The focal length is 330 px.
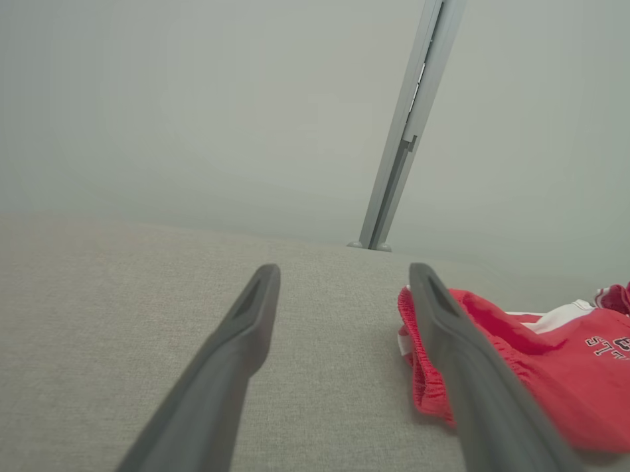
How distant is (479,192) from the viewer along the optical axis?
0.739 metres

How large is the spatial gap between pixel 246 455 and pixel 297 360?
0.076m

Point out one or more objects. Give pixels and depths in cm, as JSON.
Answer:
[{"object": "garment", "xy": [589, 381], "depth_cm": 23.3}]

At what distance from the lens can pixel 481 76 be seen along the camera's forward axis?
62.2cm

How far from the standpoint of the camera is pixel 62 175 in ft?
2.147

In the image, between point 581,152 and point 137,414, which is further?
point 581,152

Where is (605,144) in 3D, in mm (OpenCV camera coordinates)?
(692, -223, 702)

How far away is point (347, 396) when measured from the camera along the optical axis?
0.225 m

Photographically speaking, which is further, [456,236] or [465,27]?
[456,236]

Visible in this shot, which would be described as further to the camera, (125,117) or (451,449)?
(125,117)

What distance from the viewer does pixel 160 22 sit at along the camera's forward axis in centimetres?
55.3

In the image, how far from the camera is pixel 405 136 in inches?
26.62

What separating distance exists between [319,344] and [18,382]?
0.630 ft

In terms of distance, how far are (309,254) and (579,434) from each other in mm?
313

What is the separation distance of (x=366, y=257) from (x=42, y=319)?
0.324 meters

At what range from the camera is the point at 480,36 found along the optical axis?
589 mm

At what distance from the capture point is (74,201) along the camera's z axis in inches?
26.77

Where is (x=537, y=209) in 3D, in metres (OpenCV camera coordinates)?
(0.565, -0.069, 0.771)
